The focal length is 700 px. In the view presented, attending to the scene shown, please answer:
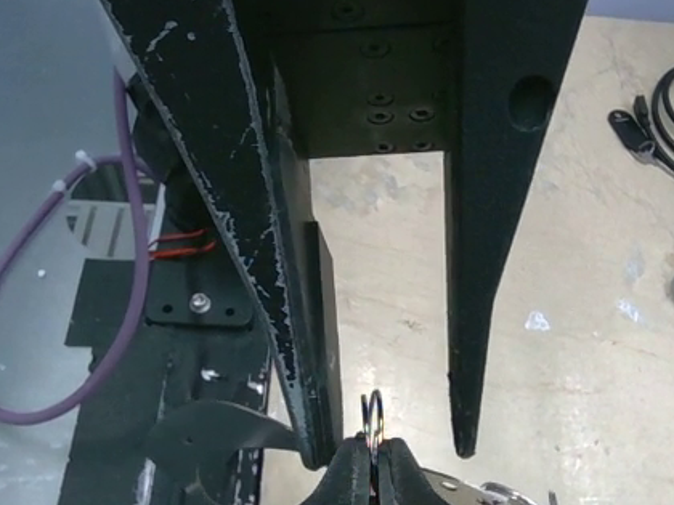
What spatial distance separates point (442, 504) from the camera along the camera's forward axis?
0.091 metres

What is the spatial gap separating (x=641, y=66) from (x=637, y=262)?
219 millimetres

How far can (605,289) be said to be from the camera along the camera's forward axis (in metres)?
0.492

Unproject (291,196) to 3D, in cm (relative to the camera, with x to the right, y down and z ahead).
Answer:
(-0.8, -1.0, 13.1)

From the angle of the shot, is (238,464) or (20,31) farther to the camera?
(20,31)

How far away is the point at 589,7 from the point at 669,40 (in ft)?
0.274

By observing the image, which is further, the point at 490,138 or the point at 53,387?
the point at 53,387

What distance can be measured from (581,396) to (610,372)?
0.029m

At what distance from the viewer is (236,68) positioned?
11.2 cm

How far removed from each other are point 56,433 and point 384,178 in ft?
0.949

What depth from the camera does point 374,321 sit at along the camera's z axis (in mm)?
471

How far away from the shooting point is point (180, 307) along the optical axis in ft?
1.513

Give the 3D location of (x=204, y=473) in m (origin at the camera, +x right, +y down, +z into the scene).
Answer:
(-0.078, 0.131, 0.409)

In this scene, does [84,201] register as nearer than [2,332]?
No

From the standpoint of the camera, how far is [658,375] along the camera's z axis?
0.454 metres

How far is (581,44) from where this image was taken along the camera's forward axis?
2.094ft

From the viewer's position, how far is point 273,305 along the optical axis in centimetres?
13.5
